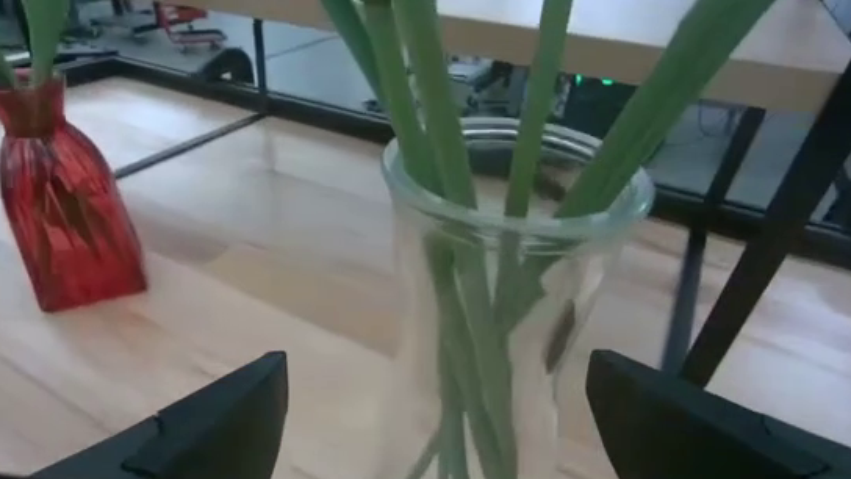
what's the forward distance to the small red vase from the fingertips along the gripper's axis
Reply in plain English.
Still 0.143 m.

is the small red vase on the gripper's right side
no

